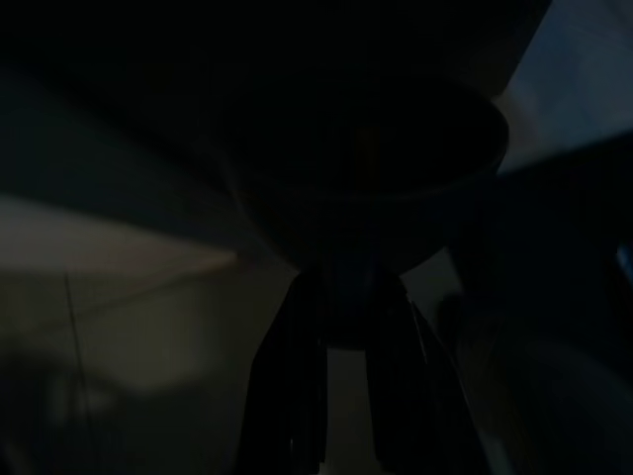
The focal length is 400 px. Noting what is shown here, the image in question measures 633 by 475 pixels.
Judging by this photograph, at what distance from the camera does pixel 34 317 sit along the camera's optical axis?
86.7 centimetres

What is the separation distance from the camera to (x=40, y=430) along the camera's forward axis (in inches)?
32.48

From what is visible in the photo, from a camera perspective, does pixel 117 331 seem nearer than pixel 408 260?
No

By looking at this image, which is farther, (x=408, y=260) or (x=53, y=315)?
(x=53, y=315)

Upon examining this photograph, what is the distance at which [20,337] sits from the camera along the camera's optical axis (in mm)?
866

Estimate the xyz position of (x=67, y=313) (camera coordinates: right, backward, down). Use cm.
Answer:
(-53.4, -85.2, 16.5)

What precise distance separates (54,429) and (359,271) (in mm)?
990

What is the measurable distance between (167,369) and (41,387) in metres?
0.285

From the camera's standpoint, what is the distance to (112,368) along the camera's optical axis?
0.818 meters

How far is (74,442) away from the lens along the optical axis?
810 mm

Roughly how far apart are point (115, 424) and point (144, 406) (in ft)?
0.235

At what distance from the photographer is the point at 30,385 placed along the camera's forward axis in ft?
2.767

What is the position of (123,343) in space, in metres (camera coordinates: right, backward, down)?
(-0.401, -0.822, 0.221)

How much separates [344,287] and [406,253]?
0.020 meters

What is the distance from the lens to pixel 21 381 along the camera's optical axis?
0.849m

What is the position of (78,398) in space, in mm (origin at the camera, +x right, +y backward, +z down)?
(-491, -819, 332)

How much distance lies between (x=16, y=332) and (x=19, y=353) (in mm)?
47

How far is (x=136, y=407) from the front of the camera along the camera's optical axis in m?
0.802

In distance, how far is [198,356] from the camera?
2.615ft

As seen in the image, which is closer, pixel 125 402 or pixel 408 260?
pixel 408 260

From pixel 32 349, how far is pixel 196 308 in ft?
1.247
